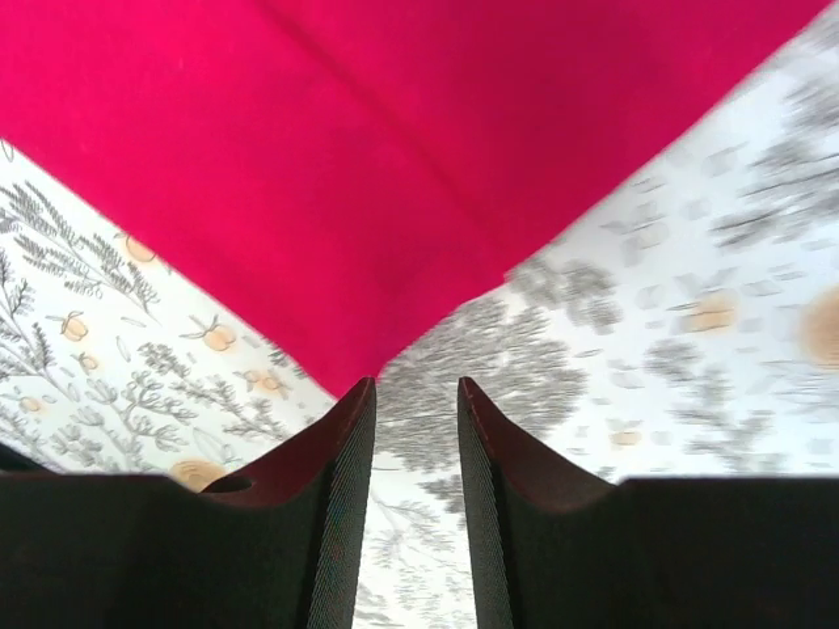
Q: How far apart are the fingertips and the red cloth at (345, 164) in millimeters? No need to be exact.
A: The gap is 77 mm.
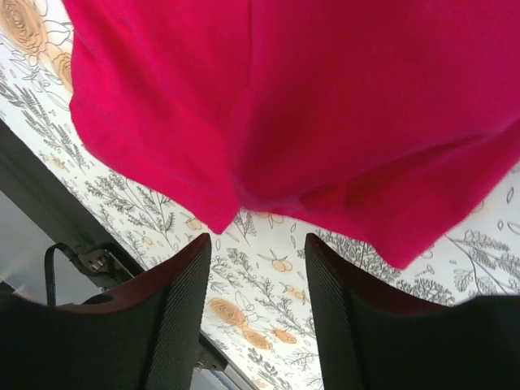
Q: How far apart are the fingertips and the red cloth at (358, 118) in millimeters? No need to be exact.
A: The gap is 70 mm.
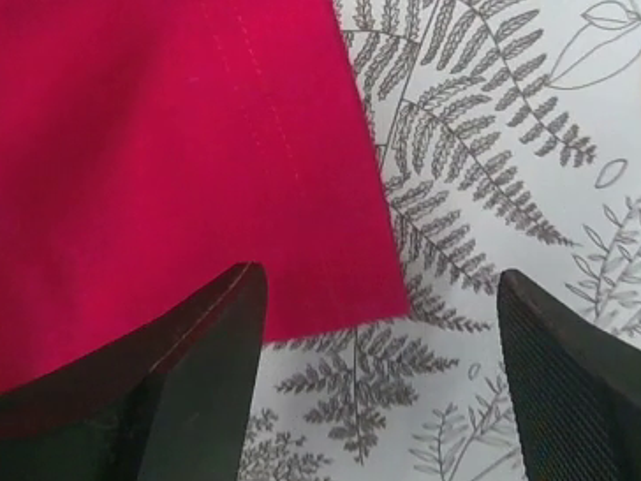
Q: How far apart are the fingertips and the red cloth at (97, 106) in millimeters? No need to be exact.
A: The gap is 73 mm.
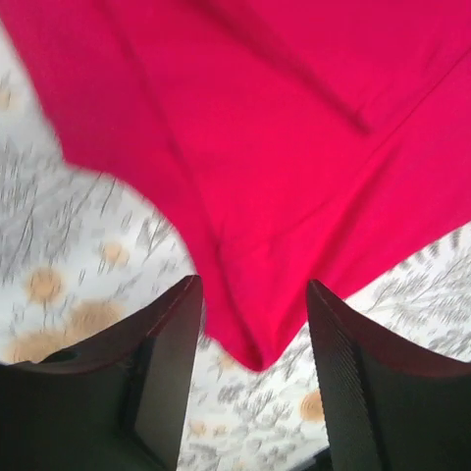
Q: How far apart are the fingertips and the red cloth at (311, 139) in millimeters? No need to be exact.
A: The gap is 117 mm.
